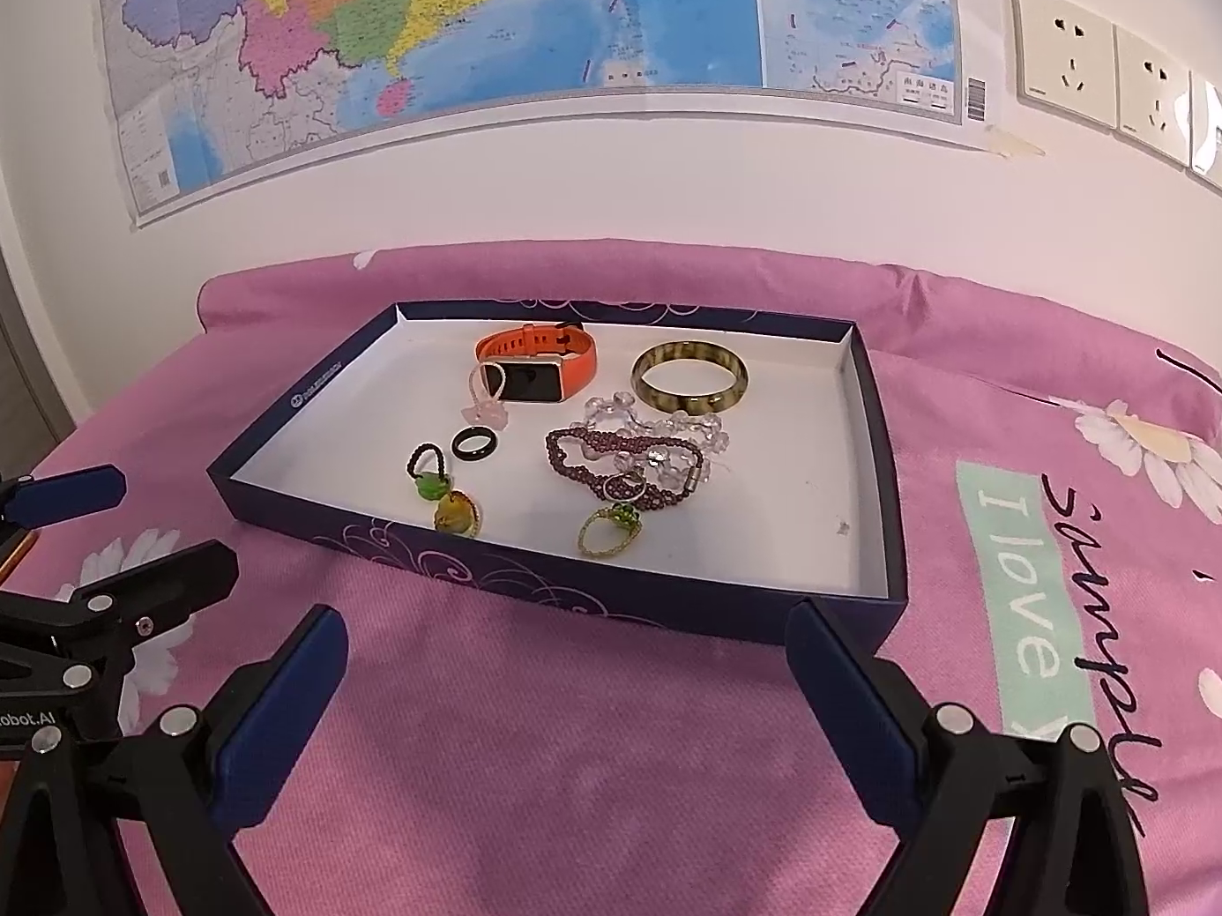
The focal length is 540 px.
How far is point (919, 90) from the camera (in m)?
0.22
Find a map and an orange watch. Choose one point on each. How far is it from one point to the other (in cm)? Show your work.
Map: at (592, 0), depth ≈ 25.9 cm
Orange watch: at (533, 362), depth ≈ 27.0 cm
Difference in the image plane ≈ 25.3 cm
Depth difference = 27.0 - 25.9 = 1.1 cm
Distance = sqrt(difference in the image plane^2 + depth difference^2) = sqrt(25.3^2 + 1.1^2) = 25.3 cm
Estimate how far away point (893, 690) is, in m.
0.07
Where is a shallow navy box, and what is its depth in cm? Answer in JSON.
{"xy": [798, 506], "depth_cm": 20.7}
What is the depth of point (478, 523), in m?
0.22
